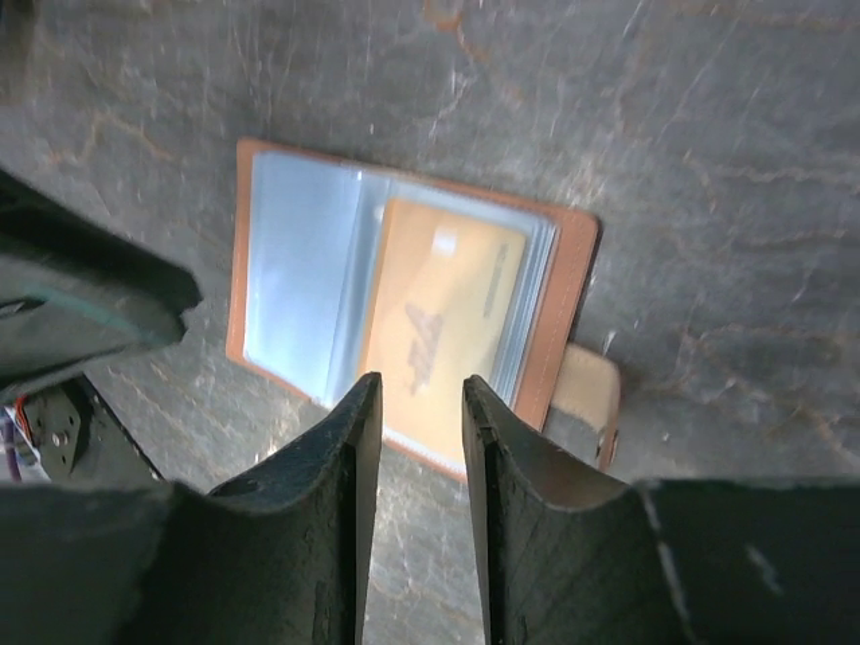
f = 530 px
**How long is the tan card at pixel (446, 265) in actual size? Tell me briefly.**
Looks like 0.085 metres.

